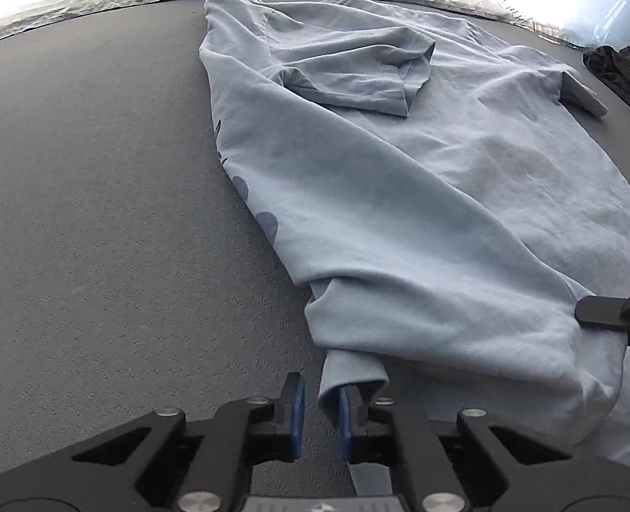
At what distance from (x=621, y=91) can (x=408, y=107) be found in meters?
0.502

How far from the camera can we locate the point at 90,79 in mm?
364

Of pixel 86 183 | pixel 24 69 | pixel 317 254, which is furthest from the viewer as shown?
pixel 24 69

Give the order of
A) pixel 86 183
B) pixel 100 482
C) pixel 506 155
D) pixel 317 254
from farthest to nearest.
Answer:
pixel 506 155 → pixel 86 183 → pixel 317 254 → pixel 100 482

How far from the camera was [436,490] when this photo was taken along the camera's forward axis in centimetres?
6.0

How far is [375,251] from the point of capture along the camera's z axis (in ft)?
0.633

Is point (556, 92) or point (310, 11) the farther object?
point (310, 11)

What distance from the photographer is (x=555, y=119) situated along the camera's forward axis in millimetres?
391

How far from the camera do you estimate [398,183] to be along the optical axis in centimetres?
22.4

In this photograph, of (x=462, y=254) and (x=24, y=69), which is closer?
(x=462, y=254)

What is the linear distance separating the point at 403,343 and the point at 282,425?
77mm

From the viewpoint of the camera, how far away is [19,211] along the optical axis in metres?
0.242

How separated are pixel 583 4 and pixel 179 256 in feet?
2.908

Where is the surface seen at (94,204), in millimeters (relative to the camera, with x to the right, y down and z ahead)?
(-149, -37, 249)

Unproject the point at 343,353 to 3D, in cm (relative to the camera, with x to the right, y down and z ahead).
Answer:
(1.1, 3.7, 15.5)

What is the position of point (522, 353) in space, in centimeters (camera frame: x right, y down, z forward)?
(8.9, 4.0, 15.7)

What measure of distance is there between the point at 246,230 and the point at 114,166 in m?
0.123

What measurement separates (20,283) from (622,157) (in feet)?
1.922

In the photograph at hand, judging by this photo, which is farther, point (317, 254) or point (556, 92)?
point (556, 92)

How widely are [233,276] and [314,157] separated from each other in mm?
84

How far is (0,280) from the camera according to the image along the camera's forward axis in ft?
0.674

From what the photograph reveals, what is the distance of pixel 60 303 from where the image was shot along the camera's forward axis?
0.201 m

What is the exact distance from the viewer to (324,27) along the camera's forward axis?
0.459 m
